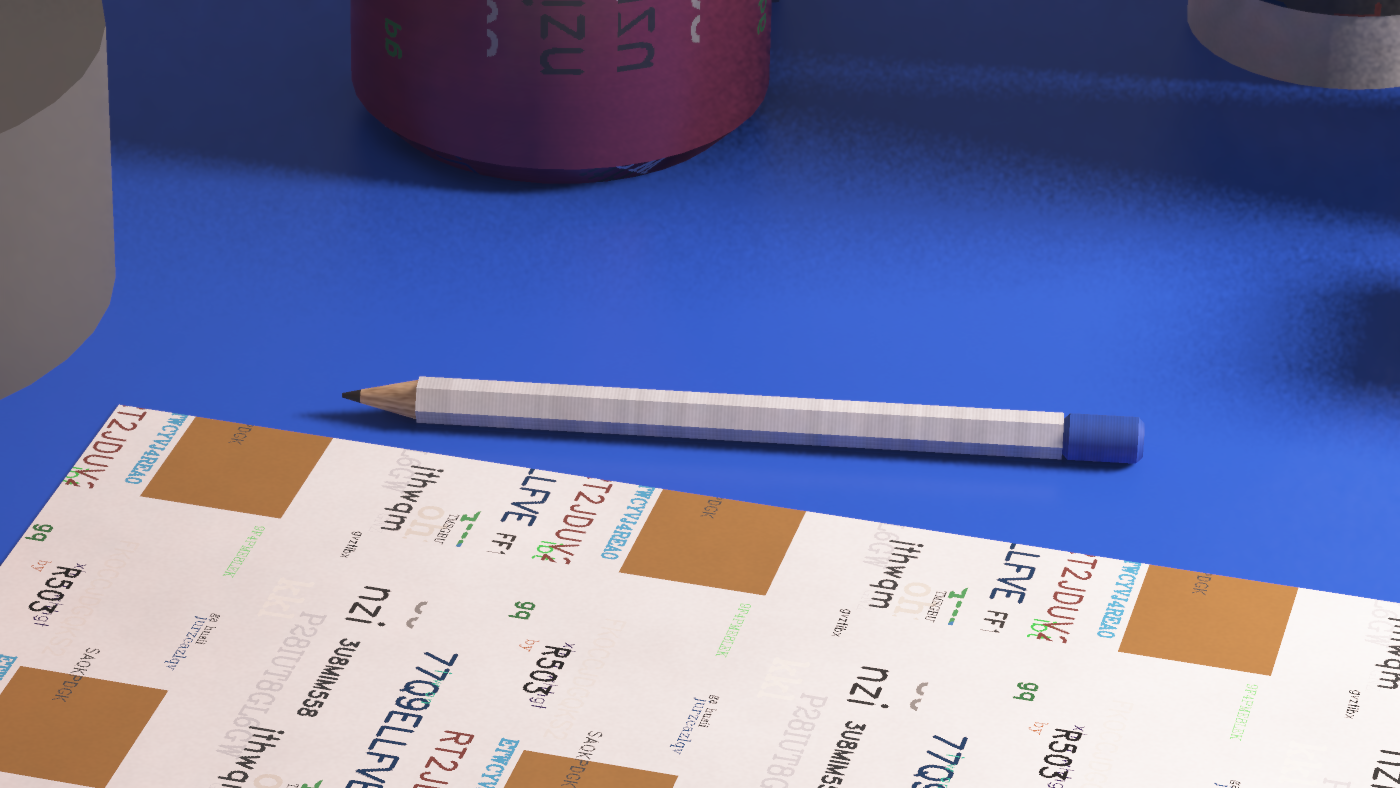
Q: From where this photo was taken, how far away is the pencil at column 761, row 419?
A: approximately 33.2 in
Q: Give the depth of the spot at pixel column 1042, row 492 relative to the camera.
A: approximately 32.9 in
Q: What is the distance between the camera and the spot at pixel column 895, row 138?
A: approximately 37.1 in
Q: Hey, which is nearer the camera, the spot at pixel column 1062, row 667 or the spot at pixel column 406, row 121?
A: the spot at pixel column 1062, row 667
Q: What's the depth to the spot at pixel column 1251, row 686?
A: approximately 31.0 in
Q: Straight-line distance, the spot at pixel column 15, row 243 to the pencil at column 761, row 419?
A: approximately 4.9 in
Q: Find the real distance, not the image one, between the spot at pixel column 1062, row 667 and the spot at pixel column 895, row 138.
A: approximately 7.0 in
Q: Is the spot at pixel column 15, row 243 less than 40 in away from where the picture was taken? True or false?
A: true
